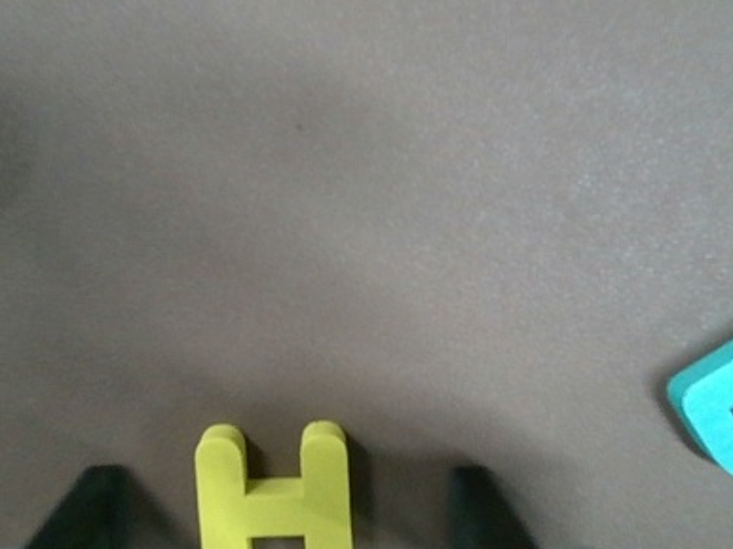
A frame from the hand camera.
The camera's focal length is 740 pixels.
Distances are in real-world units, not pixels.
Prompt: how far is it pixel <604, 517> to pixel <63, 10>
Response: 14.7 cm.

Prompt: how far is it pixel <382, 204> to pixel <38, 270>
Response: 7.0 cm.

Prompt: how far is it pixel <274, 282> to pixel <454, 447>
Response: 4.9 cm.

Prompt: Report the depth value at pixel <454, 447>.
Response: 15.1 cm.

